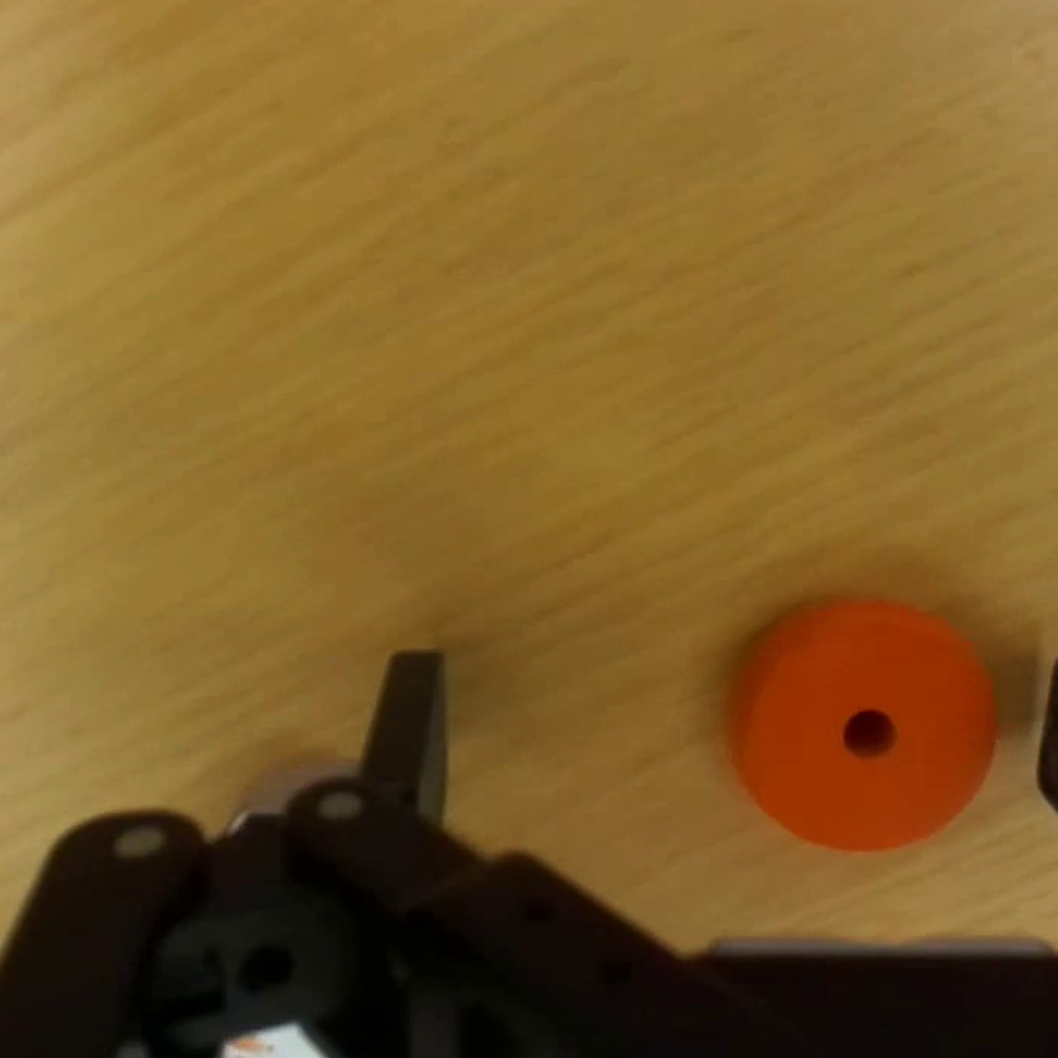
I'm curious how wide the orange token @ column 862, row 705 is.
36 mm
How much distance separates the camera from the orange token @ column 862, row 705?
155 mm
